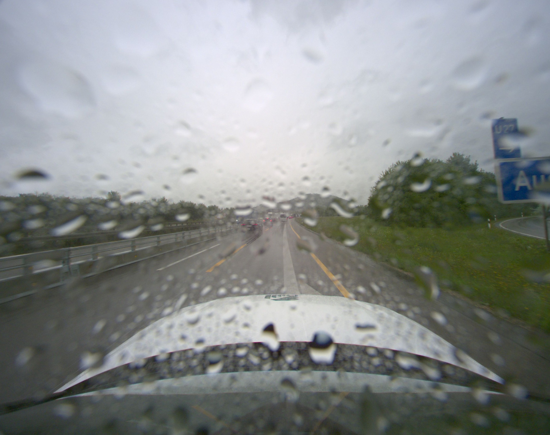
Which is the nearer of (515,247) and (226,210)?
(515,247)

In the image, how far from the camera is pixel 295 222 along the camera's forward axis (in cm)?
4815

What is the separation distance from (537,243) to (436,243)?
416cm

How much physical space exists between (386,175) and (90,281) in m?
52.1

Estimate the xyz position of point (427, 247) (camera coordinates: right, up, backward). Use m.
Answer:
(8.06, -1.65, -11.15)

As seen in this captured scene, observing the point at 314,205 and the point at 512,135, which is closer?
the point at 512,135

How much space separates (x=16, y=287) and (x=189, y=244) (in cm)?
770

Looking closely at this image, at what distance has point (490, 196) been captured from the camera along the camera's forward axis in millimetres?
4738

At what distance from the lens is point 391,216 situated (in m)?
27.7

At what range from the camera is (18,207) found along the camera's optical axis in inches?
1195

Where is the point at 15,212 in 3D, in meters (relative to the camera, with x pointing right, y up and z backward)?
(-38.40, 0.58, -30.00)

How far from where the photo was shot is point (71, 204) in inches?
1524

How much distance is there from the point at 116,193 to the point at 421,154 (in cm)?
6149

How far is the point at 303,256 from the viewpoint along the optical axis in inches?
302

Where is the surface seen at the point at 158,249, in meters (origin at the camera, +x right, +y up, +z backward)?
(-5.10, -1.38, -8.73)

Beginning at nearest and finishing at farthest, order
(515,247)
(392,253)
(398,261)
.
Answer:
(398,261)
(392,253)
(515,247)

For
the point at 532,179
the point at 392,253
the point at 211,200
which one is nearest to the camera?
the point at 532,179

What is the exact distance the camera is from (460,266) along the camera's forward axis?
499 cm

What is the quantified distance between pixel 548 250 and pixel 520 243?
262cm

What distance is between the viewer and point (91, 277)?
5.54m

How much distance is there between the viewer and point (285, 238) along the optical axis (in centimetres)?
1458

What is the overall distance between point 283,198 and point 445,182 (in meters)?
43.6

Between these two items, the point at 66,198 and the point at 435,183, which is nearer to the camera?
the point at 435,183
